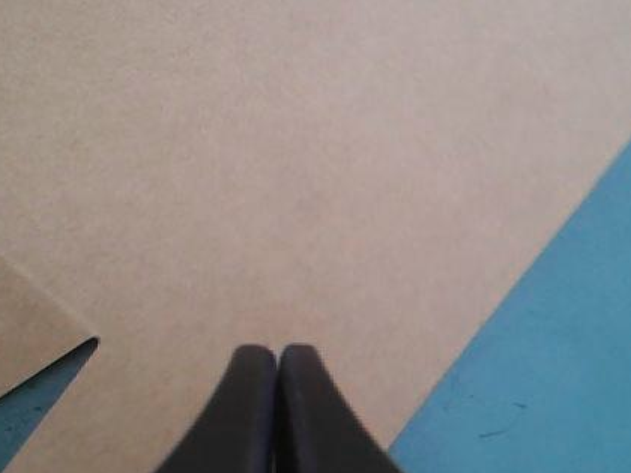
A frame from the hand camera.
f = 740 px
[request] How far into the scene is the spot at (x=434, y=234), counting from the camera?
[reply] Around 0.284 m.
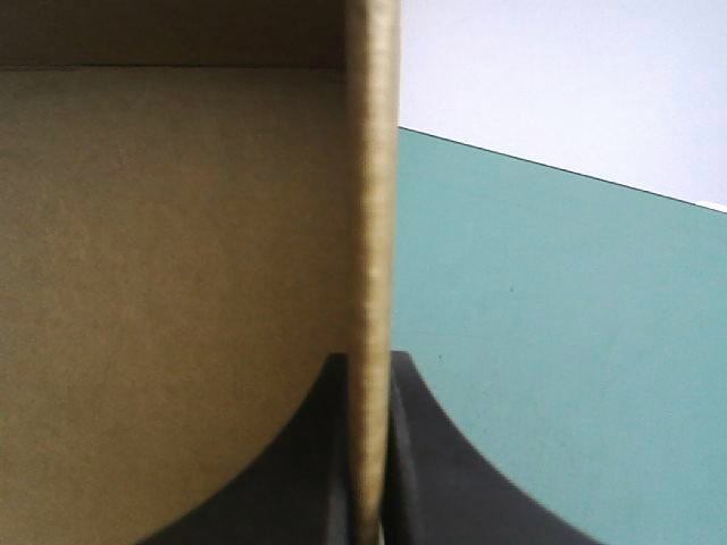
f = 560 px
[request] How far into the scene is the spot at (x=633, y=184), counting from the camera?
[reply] Around 0.539 m.
